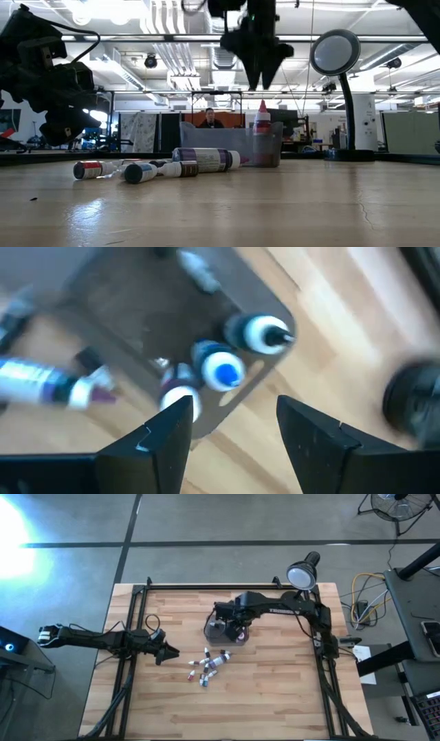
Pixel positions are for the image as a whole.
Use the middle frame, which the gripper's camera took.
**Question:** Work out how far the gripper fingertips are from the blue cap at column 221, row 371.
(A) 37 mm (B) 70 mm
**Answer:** B

